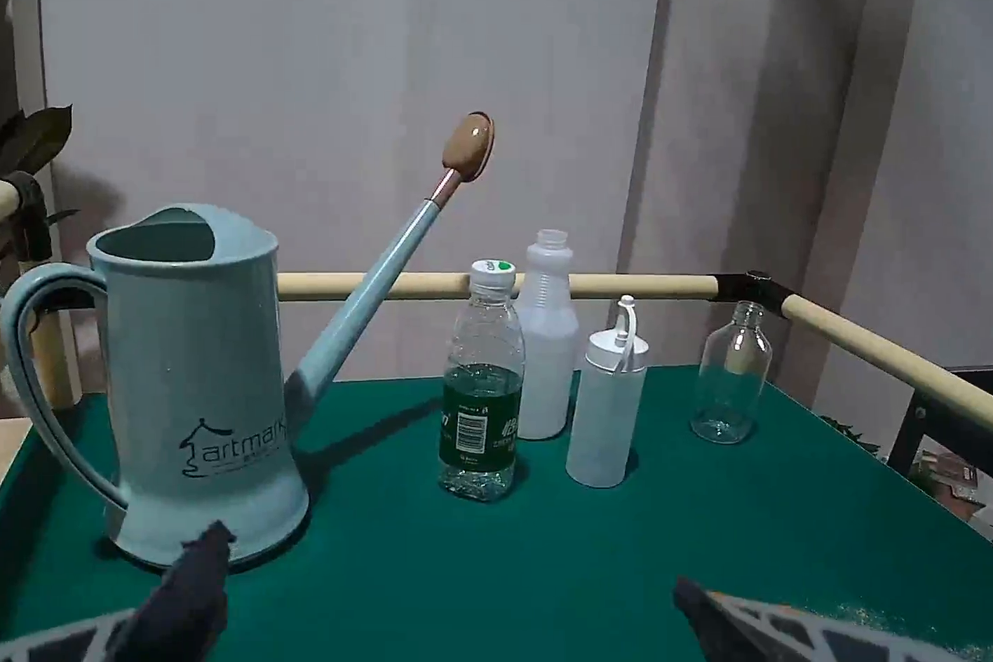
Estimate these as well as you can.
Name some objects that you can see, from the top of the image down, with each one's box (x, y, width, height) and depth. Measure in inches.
light blue watering can: [0, 114, 494, 453], 15.9 in
white squeeze bottle: [516, 229, 63, 211], 23.5 in
clear glass bottle: [439, 259, 86, 242], 19.5 in
white plastic bottle: [566, 295, 83, 193], 20.9 in
clear glass bottle: [690, 302, 84, 143], 24.8 in

